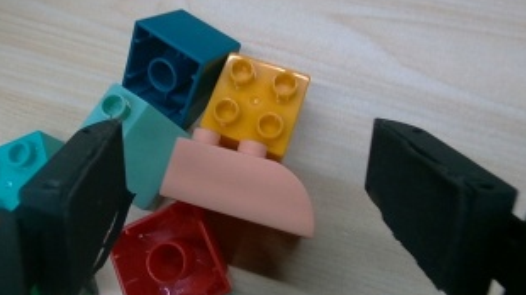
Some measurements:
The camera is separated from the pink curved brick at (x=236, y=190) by 0.111 metres.
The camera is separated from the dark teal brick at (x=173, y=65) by 0.136 metres.
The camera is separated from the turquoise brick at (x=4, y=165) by 0.136 metres.
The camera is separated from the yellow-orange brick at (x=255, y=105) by 0.131 metres.
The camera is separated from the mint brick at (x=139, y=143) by 0.127 metres.
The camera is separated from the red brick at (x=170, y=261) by 0.119 metres.
